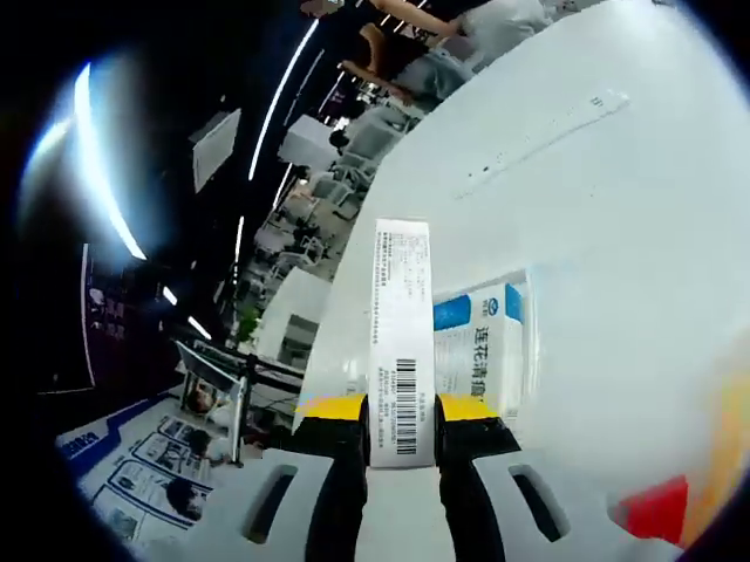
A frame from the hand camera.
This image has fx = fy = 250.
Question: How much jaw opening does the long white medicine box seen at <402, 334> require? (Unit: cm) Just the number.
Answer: 2.8

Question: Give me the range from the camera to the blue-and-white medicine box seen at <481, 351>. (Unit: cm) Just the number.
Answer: 17.0

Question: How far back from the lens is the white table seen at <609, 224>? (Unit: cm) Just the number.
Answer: 14.5

